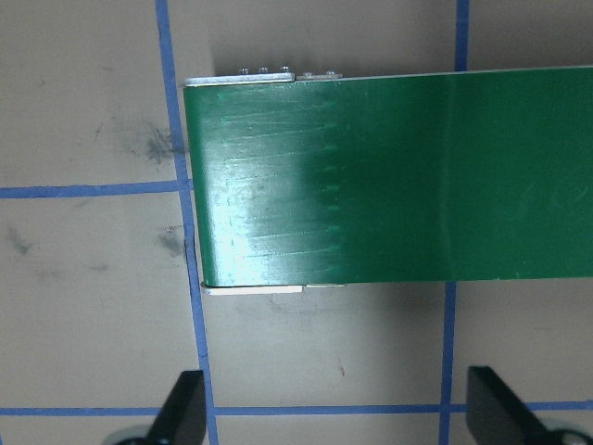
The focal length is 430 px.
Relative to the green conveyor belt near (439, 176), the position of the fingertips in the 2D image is lower.
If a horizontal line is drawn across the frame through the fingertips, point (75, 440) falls below it.
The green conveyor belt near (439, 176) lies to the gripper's right.
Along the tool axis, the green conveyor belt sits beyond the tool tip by 6.4 inches.
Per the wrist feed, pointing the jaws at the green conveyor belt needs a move up.
